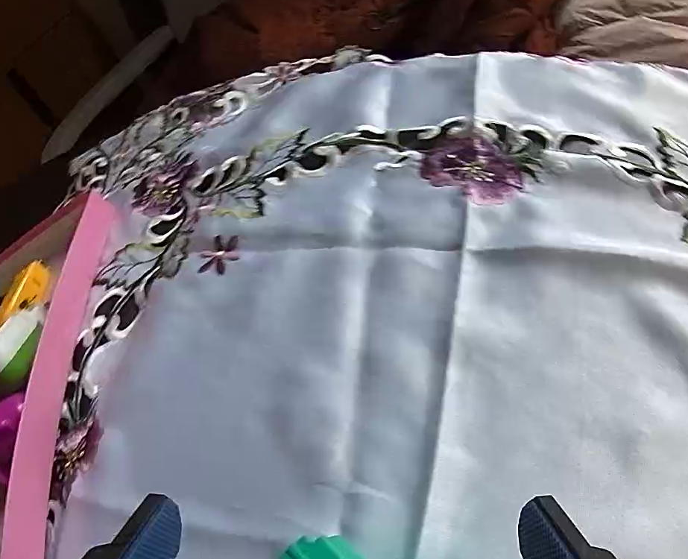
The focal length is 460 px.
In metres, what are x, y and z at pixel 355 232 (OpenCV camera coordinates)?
(0.006, -0.025, 0.240)

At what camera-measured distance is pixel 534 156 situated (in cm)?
24.1

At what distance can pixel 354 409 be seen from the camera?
18.1 centimetres

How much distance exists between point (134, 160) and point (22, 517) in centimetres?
32.1

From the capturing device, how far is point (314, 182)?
0.900 feet

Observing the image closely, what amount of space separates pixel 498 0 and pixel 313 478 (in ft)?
1.777

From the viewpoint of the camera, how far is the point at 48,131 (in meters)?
1.109

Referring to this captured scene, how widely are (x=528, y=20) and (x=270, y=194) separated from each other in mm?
395

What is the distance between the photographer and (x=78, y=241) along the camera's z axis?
0.289m

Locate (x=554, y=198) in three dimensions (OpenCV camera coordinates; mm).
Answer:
(108, -46, 220)

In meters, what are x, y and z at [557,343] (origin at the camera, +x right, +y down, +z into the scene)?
(0.088, 0.024, 0.173)

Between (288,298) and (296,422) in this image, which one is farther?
(288,298)

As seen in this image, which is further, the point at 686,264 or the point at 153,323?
the point at 153,323

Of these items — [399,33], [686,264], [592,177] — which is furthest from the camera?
[399,33]

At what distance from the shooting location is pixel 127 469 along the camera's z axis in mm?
191

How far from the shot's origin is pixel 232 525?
0.531ft

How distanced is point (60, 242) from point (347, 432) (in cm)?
32.5

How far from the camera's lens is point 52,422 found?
218 mm

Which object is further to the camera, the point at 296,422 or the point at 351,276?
the point at 351,276

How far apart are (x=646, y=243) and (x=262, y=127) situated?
0.275 meters

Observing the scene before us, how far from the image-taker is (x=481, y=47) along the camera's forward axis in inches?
18.46

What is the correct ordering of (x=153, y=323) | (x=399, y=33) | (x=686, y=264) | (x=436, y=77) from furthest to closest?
(x=399, y=33)
(x=436, y=77)
(x=153, y=323)
(x=686, y=264)
